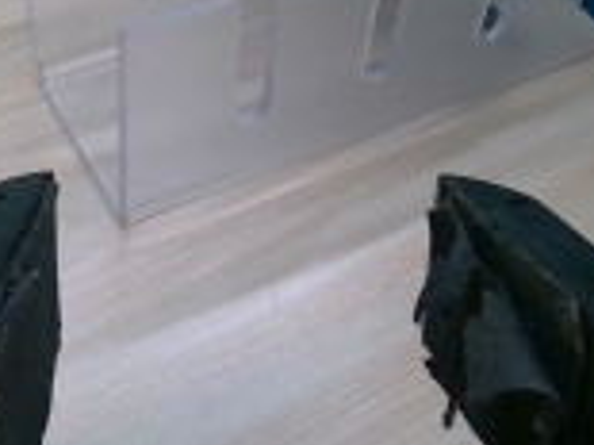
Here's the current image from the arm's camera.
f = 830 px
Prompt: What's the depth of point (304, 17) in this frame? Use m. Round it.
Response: 0.19 m

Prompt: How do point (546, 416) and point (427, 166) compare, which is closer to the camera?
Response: point (546, 416)

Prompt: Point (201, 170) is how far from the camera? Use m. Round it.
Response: 0.22 m

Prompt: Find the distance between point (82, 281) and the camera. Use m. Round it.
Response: 0.21 m

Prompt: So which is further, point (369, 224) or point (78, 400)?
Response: point (369, 224)

